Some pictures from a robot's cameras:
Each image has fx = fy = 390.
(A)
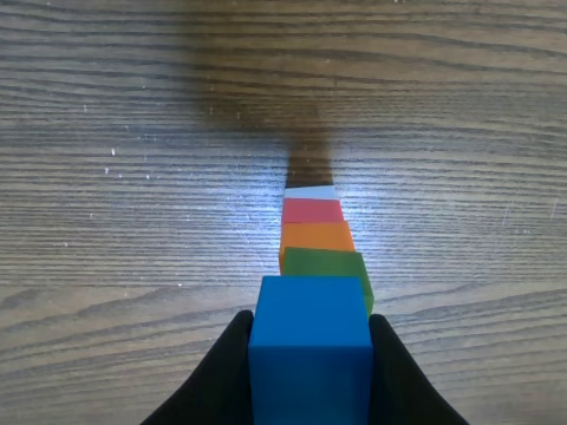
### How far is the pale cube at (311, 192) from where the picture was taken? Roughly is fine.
0.19 meters

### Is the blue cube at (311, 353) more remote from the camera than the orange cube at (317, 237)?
No

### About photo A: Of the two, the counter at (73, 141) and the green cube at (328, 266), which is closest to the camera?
The green cube

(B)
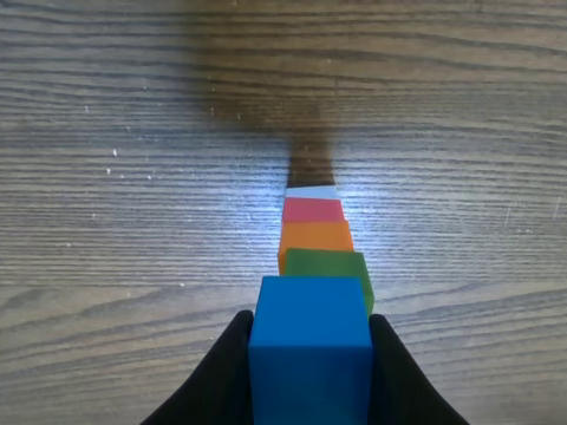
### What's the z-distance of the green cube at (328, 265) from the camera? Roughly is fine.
0.12 meters

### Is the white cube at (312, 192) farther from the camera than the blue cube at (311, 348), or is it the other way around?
The white cube

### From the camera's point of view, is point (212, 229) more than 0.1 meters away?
Yes

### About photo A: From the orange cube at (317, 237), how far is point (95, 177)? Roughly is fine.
0.13 meters

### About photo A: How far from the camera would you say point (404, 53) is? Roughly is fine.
0.18 meters

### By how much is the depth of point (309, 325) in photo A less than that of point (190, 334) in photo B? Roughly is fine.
0.16 meters

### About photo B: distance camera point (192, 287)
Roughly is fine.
0.23 meters

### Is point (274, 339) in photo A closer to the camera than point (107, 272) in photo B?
Yes

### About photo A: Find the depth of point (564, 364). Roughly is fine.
0.24 meters

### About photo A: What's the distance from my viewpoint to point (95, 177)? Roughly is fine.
0.21 meters

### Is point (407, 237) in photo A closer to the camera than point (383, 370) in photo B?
No

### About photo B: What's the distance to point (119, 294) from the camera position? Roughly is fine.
0.23 meters

